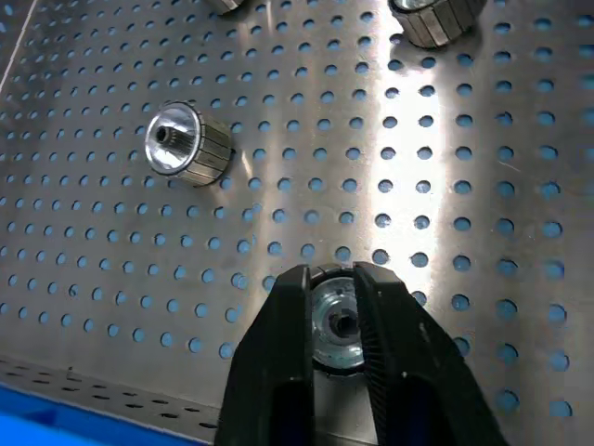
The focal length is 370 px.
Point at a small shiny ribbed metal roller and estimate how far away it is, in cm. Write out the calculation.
Pixel: (187, 143)
Edges: (148, 125), (226, 164)
Size in pixels = √((226 − 148)² + (164 − 125)²) = 87 px
Real size ≈ 4.3 cm
Depth = focal length × real size ÷ size in pixels = 370 × 4.3 ÷ 87 = 18.3 cm
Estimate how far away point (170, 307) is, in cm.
17.7
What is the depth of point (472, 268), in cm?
14.1
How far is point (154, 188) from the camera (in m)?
0.198
